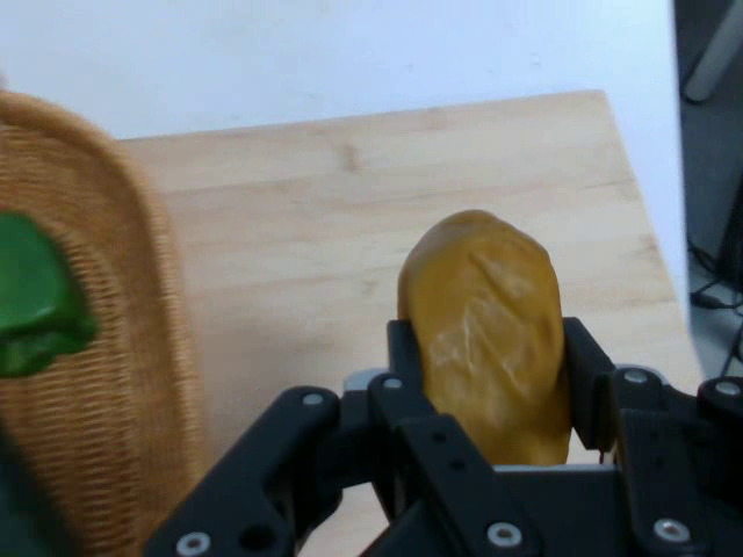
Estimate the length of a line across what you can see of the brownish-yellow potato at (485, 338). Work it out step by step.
Real span ≈ 3.9 cm
Opposite edges: (418, 344), (564, 333)
Apparent span = sqrt((564 - 418)^2 + (344 - 333)^2) = 146 px
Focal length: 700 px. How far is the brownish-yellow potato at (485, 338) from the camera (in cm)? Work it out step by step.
Depth = focal length * real span / apparent span = 700 * 3.9 / 146 = 18.7 cm
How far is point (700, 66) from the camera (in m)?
1.140
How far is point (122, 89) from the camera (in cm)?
50.3
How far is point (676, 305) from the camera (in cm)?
44.5
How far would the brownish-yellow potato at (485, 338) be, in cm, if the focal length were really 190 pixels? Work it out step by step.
Depth = focal length * real span / apparent span = 190 * 3.9 / 146 = 5.1 cm
